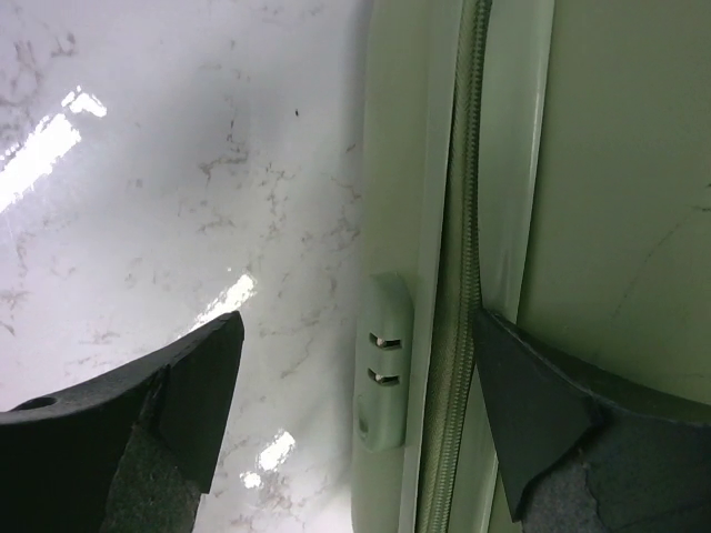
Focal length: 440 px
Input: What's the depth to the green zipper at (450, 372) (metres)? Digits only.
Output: 0.154
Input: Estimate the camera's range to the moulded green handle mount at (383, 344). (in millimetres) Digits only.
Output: 172
